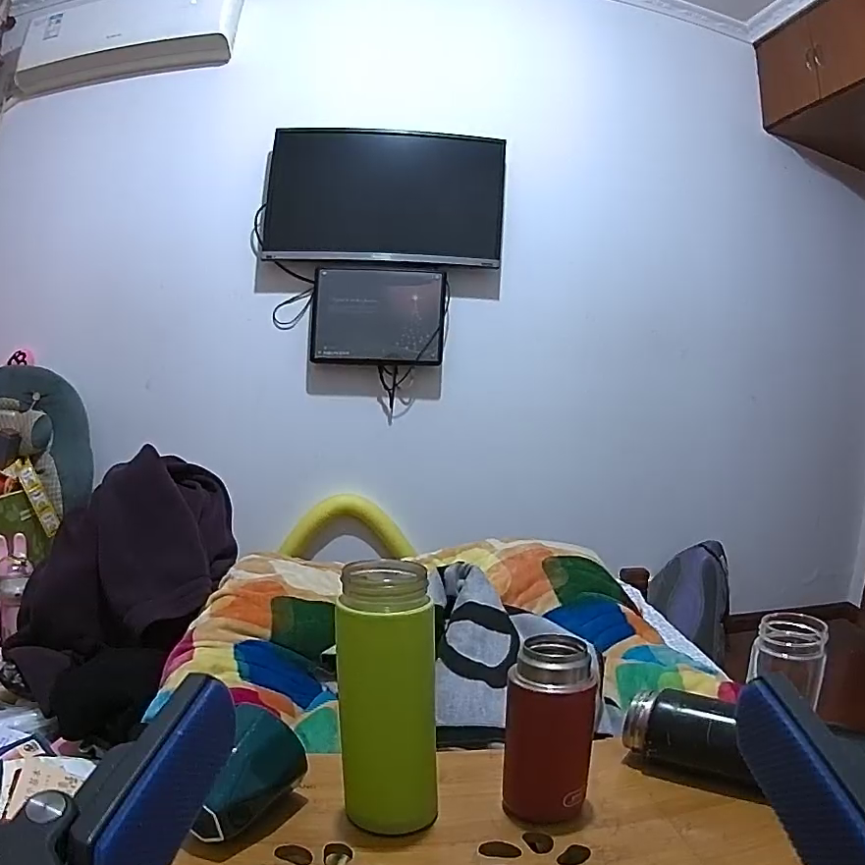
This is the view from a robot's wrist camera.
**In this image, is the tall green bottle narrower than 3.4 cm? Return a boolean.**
false

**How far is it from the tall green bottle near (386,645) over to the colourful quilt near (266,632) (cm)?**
60.1 cm

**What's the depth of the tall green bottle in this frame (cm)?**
34.4 cm

